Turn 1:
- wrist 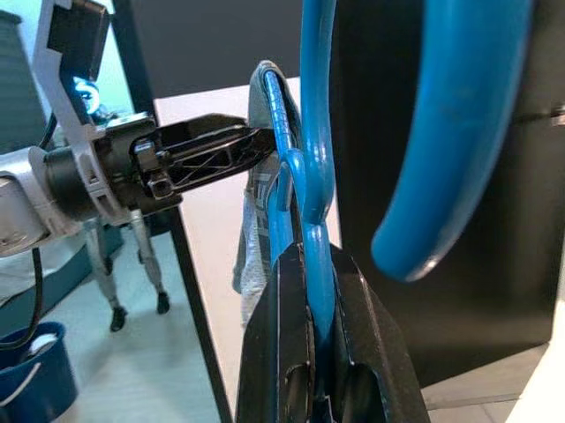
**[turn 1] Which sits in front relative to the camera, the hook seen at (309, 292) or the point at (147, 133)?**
the hook seen at (309, 292)

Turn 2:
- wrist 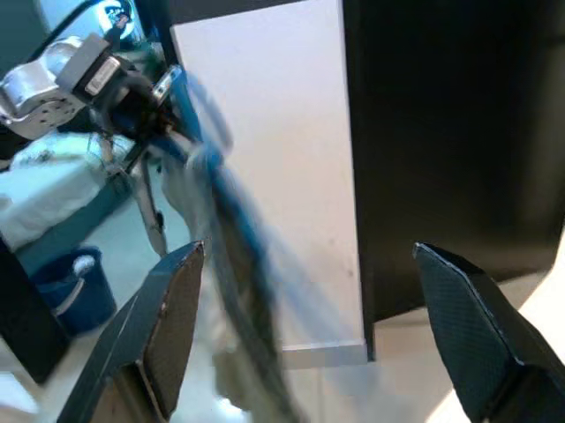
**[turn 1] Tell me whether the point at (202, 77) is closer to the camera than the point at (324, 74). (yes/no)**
no

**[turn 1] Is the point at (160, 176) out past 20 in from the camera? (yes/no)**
no

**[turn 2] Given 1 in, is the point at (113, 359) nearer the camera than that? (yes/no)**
no

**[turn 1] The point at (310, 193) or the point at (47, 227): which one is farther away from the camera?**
the point at (47, 227)

